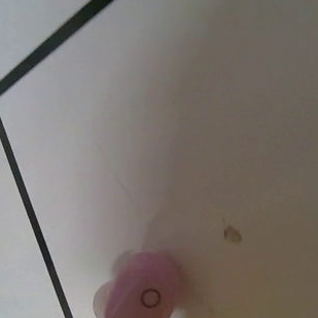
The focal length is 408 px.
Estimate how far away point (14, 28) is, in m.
0.111
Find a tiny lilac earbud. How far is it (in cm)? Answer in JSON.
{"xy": [141, 311], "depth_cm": 9.1}
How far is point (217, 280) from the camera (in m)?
0.089
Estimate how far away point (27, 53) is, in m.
0.110
